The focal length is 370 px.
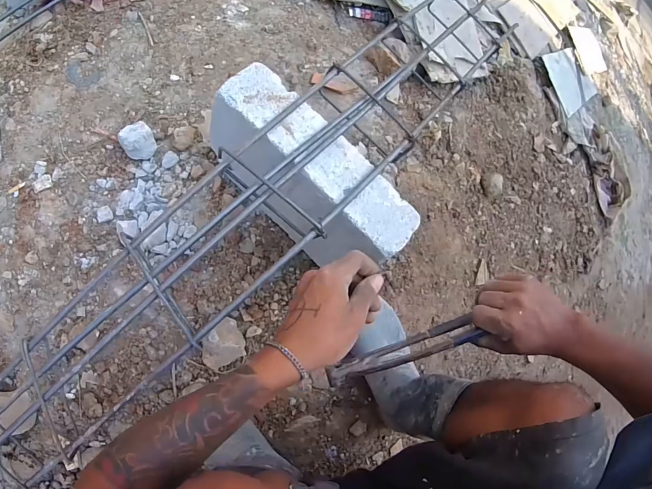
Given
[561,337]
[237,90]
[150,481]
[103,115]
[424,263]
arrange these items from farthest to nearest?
[424,263], [103,115], [237,90], [561,337], [150,481]

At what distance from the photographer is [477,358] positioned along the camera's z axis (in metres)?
0.689

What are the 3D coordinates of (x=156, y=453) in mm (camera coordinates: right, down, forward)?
(-127, 170, 241)

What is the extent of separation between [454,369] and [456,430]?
364 mm

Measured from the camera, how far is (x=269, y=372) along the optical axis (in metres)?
0.276

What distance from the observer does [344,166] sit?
427 mm

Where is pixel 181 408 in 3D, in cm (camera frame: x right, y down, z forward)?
(-11.2, 13.5, 26.5)

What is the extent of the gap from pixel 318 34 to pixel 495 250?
0.567m

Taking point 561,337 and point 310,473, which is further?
point 310,473

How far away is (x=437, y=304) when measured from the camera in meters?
0.670

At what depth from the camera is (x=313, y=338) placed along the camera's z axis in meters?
0.296

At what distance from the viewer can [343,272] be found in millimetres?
328

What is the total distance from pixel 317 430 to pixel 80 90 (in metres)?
0.720

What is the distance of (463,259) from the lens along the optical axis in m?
0.702

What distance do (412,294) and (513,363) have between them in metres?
0.323

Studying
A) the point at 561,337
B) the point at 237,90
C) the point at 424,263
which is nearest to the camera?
the point at 561,337

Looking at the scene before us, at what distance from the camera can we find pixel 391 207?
0.439 meters

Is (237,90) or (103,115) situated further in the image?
(103,115)

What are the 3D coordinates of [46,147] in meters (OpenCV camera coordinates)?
(-0.465, -0.166, 0.485)

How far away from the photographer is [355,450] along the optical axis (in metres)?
0.586

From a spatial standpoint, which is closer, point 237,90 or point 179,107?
point 237,90

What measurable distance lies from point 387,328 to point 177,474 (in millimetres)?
398

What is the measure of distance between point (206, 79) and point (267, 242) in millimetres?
307
